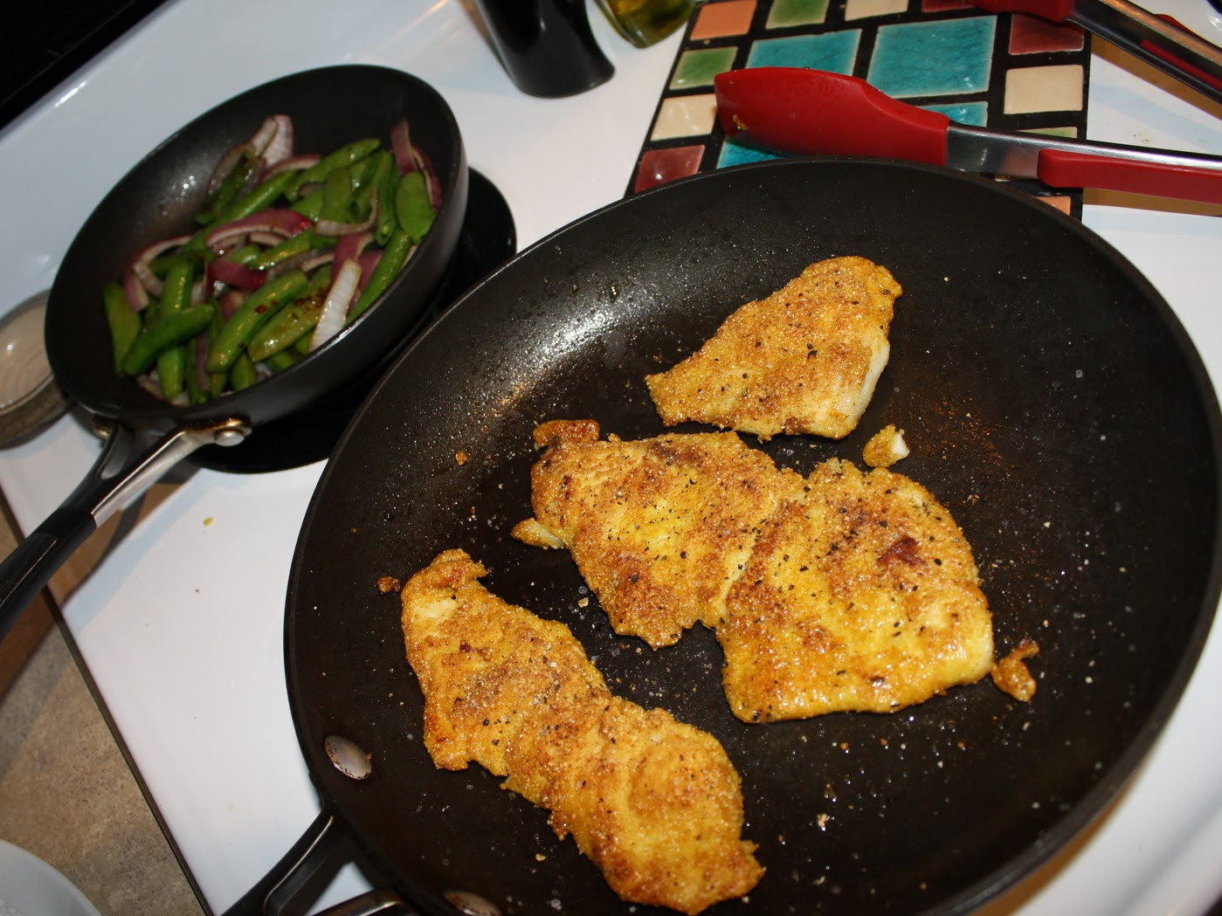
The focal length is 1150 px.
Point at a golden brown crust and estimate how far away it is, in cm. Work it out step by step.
Pixel: (576, 743)
Endpoints: (402, 589), (746, 891)
Apparent span = sqrt((746 - 402)**2 + (891 - 589)**2) = 458 px
True span ~ 13.8 cm
Depth = focal length * true span / apparent span = 1150 * 13.8 / 458 = 34.7 cm
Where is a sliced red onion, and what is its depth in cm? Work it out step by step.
Pixel: (261, 225)
Endpoints: (206, 237), (313, 221)
Apparent span = sqrt((313 - 206)**2 + (237 - 221)**2) = 108 px
True span ~ 4.7 cm
Depth = focal length * true span / apparent span = 1150 * 4.7 / 108 = 50.0 cm
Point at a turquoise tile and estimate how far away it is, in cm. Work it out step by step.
Pixel: (933, 56)
Endpoints: (867, 72), (991, 46)
Apparent span = sqrt((991 - 867)**2 + (72 - 46)**2) = 127 px
True span ~ 5.0 cm
Depth = focal length * true span / apparent span = 1150 * 5.0 / 127 = 45.3 cm
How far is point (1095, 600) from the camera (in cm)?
32.4
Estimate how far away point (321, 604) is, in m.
0.382
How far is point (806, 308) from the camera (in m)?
0.389
